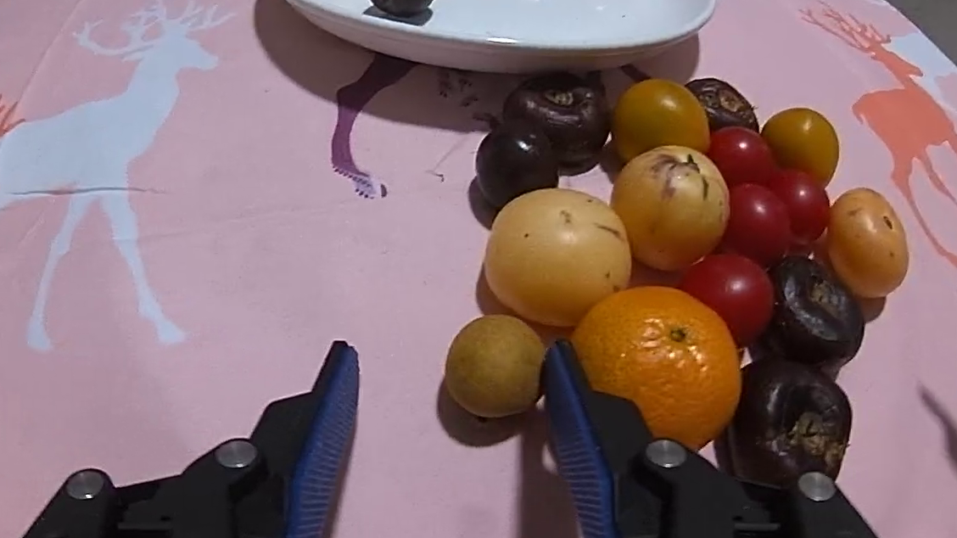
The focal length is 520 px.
In reality, the tan round fruit located at (560,255) is 4.1cm wide.
The 3D distance between the white plate located at (508,10) and the tan round fruit located at (560,255) comes to 17.2cm.
Looking through the camera, the small red tomato located at (735,286) is about 13.5cm away.
